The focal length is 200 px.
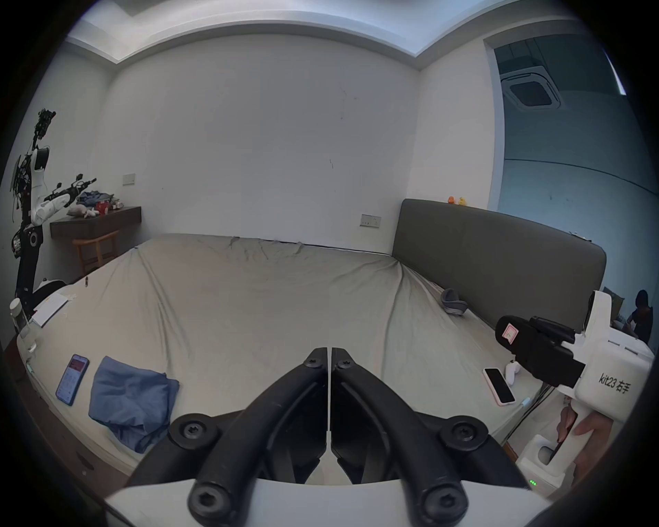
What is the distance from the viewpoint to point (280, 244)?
1.385 metres

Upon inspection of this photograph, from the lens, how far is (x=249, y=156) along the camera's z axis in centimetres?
121.5

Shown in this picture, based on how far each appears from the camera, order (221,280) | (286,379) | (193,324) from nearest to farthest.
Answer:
(286,379), (193,324), (221,280)

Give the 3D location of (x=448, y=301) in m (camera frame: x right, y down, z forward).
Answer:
(0.540, 0.172, 0.774)

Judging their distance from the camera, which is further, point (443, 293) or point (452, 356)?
point (443, 293)

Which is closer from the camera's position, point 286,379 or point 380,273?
point 286,379

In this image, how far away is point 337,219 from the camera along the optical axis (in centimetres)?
151.5

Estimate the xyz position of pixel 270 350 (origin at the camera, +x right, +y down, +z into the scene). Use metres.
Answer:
(-0.153, 0.227, 0.464)

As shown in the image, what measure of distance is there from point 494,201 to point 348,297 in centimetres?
93.8

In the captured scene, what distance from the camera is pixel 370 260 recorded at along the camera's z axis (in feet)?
4.510

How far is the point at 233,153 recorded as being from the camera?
3.864 feet

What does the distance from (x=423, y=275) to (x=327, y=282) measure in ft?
2.285

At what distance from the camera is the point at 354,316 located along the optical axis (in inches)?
26.77

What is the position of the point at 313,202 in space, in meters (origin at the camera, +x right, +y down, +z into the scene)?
(-0.121, -0.464, 1.432)

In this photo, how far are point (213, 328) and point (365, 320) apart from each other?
0.496 metres

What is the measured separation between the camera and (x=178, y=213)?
1.227 meters

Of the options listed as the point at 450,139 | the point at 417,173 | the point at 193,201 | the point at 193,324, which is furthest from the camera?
the point at 417,173

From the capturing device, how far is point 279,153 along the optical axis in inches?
49.42

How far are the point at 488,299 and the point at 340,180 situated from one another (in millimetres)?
1257

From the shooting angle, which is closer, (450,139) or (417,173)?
(450,139)

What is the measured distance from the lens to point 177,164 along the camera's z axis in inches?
43.02

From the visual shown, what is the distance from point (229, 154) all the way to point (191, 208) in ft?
1.642

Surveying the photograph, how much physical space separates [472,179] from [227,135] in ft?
5.445
